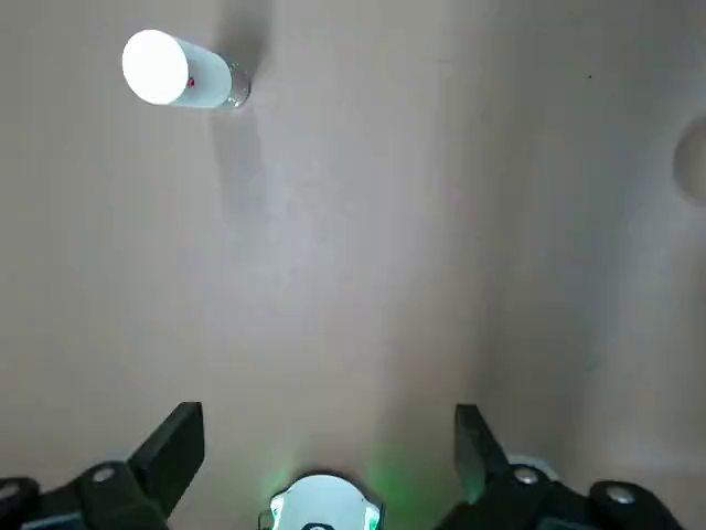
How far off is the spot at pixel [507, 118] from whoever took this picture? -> roughly 52.6 centimeters
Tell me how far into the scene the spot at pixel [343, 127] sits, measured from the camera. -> roughly 54.1 centimeters
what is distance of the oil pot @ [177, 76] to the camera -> roughly 36.9 centimeters
